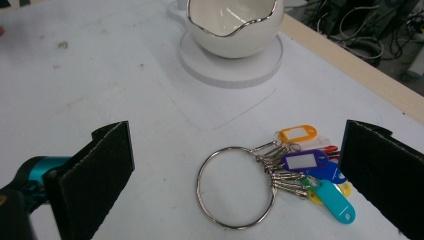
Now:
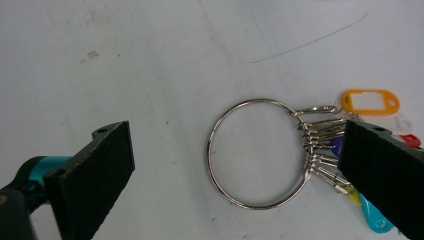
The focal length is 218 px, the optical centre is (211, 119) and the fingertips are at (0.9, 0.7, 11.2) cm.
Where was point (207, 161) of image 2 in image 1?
[198, 200]
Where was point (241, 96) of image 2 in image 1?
[212, 150]
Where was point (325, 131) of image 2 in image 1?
[274, 157]
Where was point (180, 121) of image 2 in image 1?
[173, 176]
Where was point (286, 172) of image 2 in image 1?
[259, 194]
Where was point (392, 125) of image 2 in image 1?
[317, 143]
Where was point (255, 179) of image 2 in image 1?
[238, 204]
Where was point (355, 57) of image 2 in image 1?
[277, 111]
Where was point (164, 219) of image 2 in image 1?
out of view
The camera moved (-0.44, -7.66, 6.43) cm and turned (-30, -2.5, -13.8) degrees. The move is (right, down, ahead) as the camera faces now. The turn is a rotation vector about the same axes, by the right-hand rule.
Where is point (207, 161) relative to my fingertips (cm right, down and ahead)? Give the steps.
Match in image 1: (198, 200)
Lens distortion: small
With the camera's turn undone = (198, 200) rotated by (30, 2.5, 13.8) degrees = (204, 79)
Disparity in y = 79 − 161 = -82 px
Pixels from centre = 79 − 119 = -40 px
Depth = (focal length × move down − pixels from centre × move ahead) / disparity = (218 × (-7.66) − (-40) × 6.43) / (-82) = (-1669.88 − (-257.2)) / (-82) = -1412.68 / (-82) = 17.2 cm
Right of the camera = (x − centre x) × depth / focal length = (207 − 211) × 17.2 / 218 = -0.3 cm
Down from the camera = (y − centre y) × depth / focal length = (161 − 119) × 17.2 / 218 = 3.3 cm
From the fingertips = (right, down, depth) − fingertips = (-0.3, 3.3, 17.2) − (0.9, 0.7, 11.2) = (-1.2, 2.6, 6.0) cm
Between the fingers? no
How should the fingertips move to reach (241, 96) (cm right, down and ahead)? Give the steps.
Match in image 1: (212, 150)
Lens distortion: small
With the camera's turn undone = (212, 150) rotated by (30, 2.5, 13.8) degrees = (229, 33)
Disparity in y = 33 − 96 = -63 px
Pixels from centre = 33 − 119 = -86 px
Depth = (focal length × move down − pixels from centre × move ahead) / disparity = (218 × (-7.66) − (-86) × 6.43) / (-63) = (-1669.88 − (-552.98)) / (-63) = -1116.9 / (-63) = 17.7 cm
Right of the camera = (x − centre x) × depth / focal length = (241 − 211) × 17.7 / 218 = 2.4 cm
Down from the camera = (y − centre y) × depth / focal length = (96 − 119) × 17.7 / 218 = -1.9 cm
From the fingertips = (right, down, depth) − fingertips = (2.4, -1.9, 17.7) − (0.9, 0.7, 11.2) = (1.5, -2.6, 6.5) cm
Between the fingers? no
